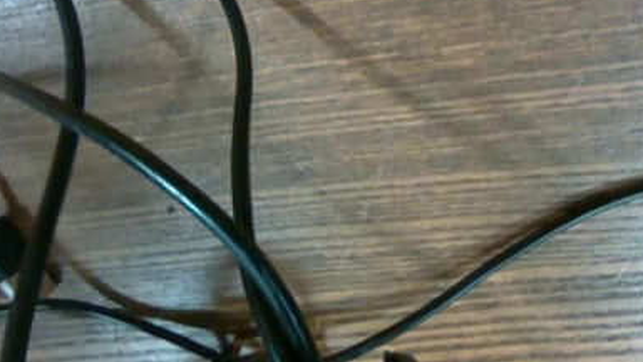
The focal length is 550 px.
<question>distance from camera to the point at column 459, row 149?</question>
<answer>14.0 centimeters.</answer>
<question>Estimate how far from the lens the point at column 612, row 56 is.</question>
<answer>12.7 centimeters.</answer>
<question>Please give distance of the point at column 612, row 56 from the point at column 459, row 149.</question>
<answer>4.2 centimeters.</answer>
